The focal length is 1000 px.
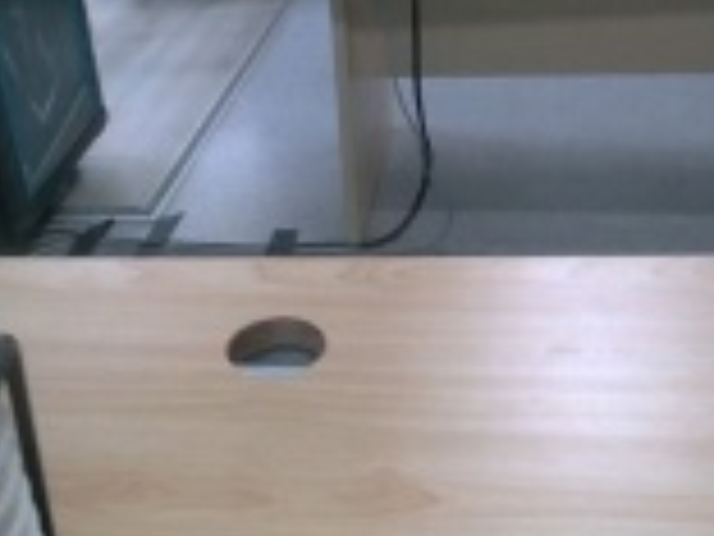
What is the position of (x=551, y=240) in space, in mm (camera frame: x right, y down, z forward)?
(357, -54, 1892)

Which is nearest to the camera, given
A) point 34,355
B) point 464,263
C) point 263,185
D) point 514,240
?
point 34,355

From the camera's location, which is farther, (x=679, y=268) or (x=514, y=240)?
(x=514, y=240)

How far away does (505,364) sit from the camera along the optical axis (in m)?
0.478

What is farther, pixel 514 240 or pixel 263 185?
pixel 263 185

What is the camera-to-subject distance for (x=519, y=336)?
0.497 m

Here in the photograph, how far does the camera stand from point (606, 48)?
1645 millimetres

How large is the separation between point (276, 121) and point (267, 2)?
1.048 meters

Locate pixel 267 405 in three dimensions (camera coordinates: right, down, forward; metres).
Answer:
(-0.042, 0.063, 0.460)

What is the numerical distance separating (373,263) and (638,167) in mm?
1679

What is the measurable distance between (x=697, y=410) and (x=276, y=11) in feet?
9.553

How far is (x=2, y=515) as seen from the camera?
0.291 metres

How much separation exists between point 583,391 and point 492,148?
6.024 ft

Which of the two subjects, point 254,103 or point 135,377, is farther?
point 254,103

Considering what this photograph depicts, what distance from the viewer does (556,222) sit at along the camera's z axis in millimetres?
1958

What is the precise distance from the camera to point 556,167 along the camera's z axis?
7.047 feet

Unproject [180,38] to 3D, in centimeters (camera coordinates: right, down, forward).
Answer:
(-54.6, -70.7, 300.3)

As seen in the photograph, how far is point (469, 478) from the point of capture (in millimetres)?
414

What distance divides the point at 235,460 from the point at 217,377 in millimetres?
61

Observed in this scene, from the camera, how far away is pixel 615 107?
7.911ft

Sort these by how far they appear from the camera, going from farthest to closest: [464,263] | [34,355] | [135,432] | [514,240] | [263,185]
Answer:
[263,185]
[514,240]
[464,263]
[34,355]
[135,432]

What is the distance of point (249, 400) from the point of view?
46.3 cm

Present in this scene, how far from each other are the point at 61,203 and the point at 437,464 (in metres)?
1.812
